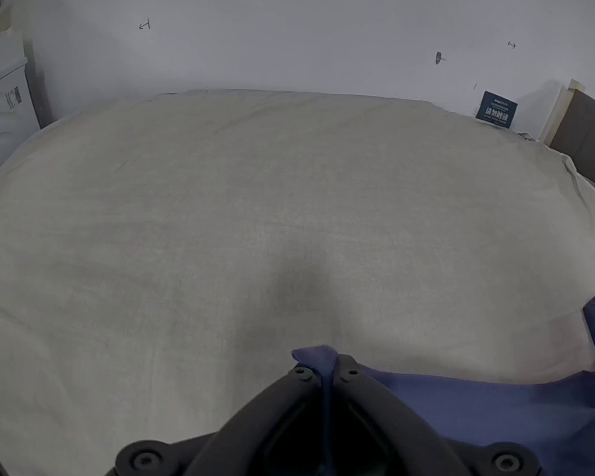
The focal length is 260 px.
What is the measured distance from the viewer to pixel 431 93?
71.1cm

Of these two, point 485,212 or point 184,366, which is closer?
point 184,366

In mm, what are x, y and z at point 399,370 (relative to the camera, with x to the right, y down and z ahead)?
(82, 110, 182)

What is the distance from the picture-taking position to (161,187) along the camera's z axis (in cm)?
33.0

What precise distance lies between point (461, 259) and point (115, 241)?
0.41 m

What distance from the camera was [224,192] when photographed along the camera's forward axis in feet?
1.06

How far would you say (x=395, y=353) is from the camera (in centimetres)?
19.2

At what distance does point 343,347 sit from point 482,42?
992 mm

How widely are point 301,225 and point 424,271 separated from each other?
0.476 ft

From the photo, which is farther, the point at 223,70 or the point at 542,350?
the point at 223,70

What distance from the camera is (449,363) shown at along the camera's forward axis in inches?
7.17

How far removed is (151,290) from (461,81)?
101.2 centimetres

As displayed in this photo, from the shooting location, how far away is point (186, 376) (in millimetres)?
176

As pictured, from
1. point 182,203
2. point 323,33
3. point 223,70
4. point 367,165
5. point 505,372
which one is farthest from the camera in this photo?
point 223,70

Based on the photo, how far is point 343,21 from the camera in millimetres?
582

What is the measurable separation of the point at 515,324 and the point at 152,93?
113.9 centimetres

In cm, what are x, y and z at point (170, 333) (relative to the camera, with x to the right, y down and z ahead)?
(-11.3, 8.2, 19.9)

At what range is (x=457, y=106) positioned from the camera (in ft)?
2.37

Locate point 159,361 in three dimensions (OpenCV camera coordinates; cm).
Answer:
(-11.9, 10.1, 18.2)

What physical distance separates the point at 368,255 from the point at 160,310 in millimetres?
214

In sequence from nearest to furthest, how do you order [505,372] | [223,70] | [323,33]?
[505,372]
[323,33]
[223,70]

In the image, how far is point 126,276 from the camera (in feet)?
0.77

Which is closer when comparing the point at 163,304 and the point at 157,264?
the point at 163,304
